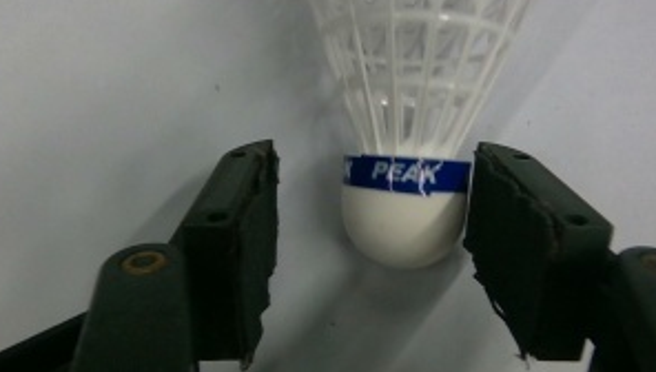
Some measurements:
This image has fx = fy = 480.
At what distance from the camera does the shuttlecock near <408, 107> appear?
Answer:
7.8 cm
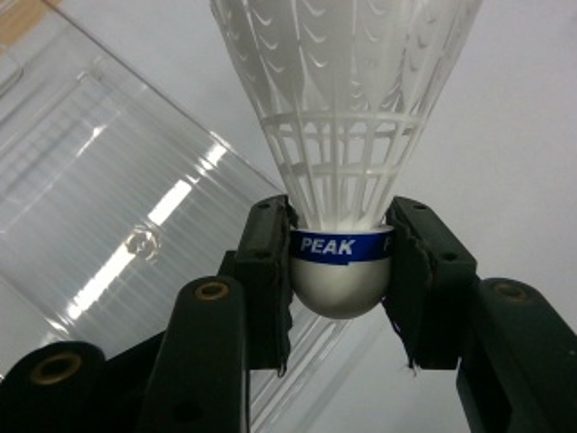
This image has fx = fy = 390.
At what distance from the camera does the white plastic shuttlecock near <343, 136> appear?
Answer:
7.9 cm
